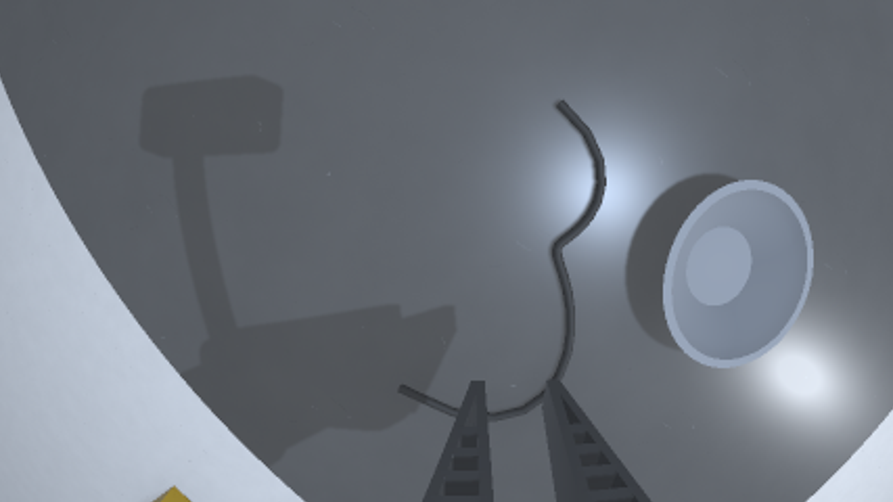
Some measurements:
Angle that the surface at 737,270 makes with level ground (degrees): 1
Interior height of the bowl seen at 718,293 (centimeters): 2.8
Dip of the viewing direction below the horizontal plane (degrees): 79
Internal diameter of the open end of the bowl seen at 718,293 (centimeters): 9.4
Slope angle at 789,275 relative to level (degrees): 52
